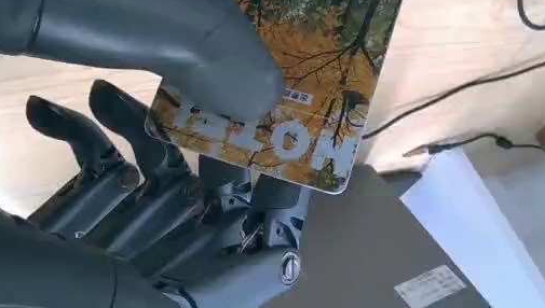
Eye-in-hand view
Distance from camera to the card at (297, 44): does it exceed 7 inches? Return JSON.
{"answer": false}
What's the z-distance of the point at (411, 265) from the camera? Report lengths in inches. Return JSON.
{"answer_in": 17.6}
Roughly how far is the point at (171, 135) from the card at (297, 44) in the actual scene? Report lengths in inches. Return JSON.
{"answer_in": 1.7}
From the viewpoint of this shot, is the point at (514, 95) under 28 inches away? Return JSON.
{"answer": true}
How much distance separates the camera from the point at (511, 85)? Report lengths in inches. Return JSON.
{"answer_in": 21.2}
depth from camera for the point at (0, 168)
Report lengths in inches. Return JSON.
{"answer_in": 14.5}
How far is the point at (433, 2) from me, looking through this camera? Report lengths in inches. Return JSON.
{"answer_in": 14.5}
